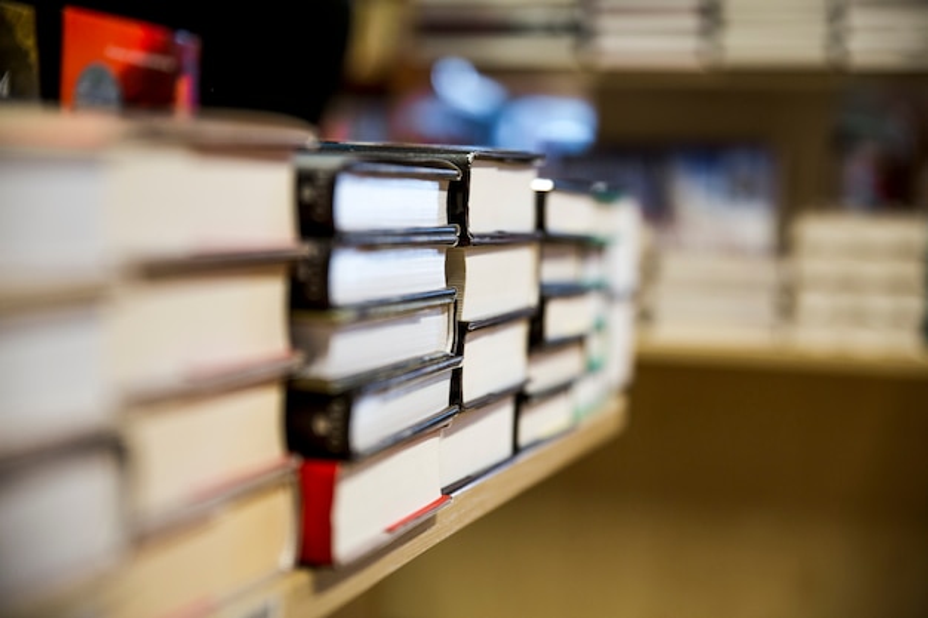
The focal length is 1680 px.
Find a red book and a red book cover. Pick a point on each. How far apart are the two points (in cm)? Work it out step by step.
Red book: pixel (368, 500), depth ≈ 137.5 cm
Red book cover: pixel (126, 64), depth ≈ 169.0 cm
Offset across the image ≈ 48.0 cm
Depth offset = 169.0 − 137.5 = 31.5 cm
Total distance = √(offset across the image² + depth offset²) = √(48.0² + 31.5²) = 57.4 cm
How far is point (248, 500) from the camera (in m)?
1.281
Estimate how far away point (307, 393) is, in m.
1.326
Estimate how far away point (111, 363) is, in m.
1.163
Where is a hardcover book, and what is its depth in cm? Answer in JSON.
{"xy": [369, 411], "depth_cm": 135.6}
